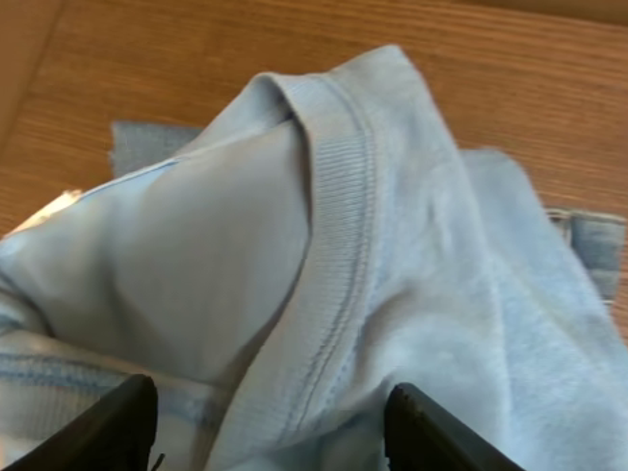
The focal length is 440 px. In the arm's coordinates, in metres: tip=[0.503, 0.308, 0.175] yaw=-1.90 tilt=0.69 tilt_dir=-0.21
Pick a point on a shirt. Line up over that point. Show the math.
Shirt: at (408, 231)
Going straight down, the gripper lands at: (271, 397)
Gap right in the image ≈ 0.034 m
Gap up in the image ≈ 0.039 m
Image right, in the arm's axes = (cos(yaw), sin(yaw)) = (cos(-1.90), sin(-1.90)) = (-0.323, -0.946)
Image up, in the arm's axes = (-sin(yaw), cos(yaw)) = (0.946, -0.323)
Move = gap right × image right + gap up × image up = 0.034 × (-0.323, -0.946) + 0.039 × (0.946, -0.323) = (0.026, -0.045) m
Target = tip + move = (0.503, 0.308) + (0.026, -0.045) = (0.529, 0.263) m
Length of the move = √(0.026² + (-0.045)²) = 0.052 m
Lined up already (within 0.02 m)? 0.052 ≥ 0.02, so no
